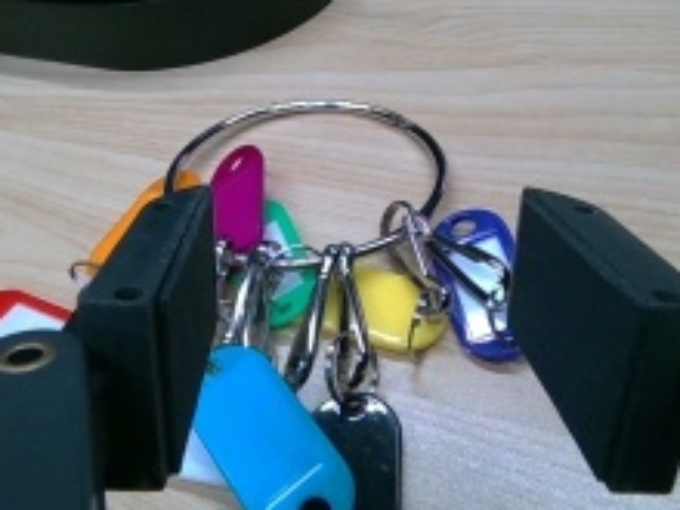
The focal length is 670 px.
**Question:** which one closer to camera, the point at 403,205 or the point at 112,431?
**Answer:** The point at 112,431.

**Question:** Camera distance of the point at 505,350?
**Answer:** 6.2 inches.

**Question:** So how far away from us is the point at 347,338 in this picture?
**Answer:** 6.3 inches.

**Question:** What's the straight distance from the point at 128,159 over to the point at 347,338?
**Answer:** 4.7 inches.

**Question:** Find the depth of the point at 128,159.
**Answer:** 9.2 inches.

